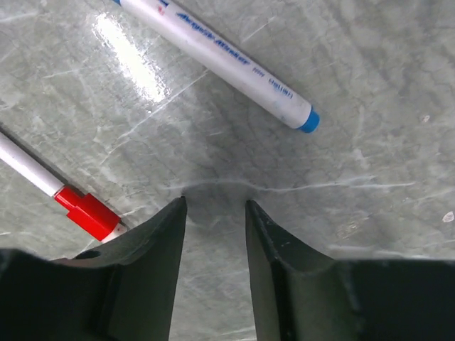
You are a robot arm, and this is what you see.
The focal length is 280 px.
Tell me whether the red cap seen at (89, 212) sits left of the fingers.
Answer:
Yes
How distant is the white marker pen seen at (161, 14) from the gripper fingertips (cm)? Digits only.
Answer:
9.1
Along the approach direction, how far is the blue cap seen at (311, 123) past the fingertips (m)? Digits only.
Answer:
0.012
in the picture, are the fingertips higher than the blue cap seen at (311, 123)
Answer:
No
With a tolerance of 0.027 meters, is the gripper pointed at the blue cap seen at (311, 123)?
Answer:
No
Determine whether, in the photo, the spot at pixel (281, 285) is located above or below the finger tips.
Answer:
Below
